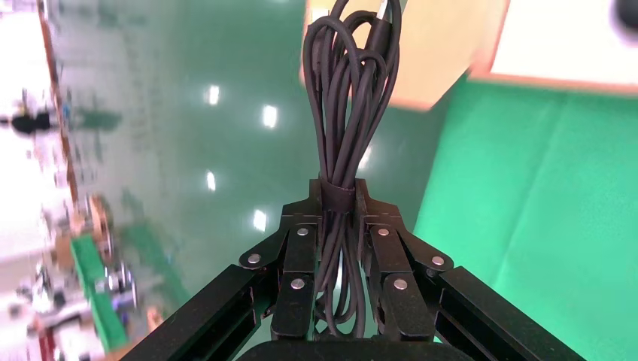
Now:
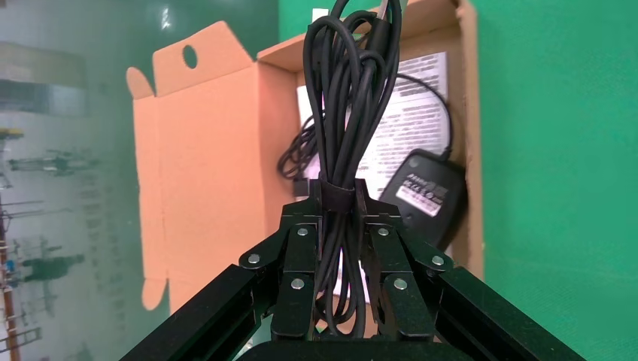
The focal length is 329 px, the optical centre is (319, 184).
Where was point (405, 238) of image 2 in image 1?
on the gripper
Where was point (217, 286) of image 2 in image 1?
on the gripper
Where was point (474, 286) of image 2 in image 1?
on the gripper
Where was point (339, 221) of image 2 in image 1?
moved
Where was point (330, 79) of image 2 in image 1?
moved
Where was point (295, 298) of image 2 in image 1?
on the gripper
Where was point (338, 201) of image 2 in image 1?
moved
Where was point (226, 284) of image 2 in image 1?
on the gripper
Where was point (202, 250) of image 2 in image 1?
hidden
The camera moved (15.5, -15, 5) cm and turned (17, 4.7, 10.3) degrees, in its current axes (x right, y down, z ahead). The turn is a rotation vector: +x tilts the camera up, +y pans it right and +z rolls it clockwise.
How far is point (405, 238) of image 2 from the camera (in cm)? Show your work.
Match in image 1: it moves with the camera, so can't triangulate
Depth by eye ≈ 12.1 cm
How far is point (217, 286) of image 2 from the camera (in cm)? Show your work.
Match in image 1: it moves with the camera, so can't triangulate
Depth by eye ≈ 9.6 cm
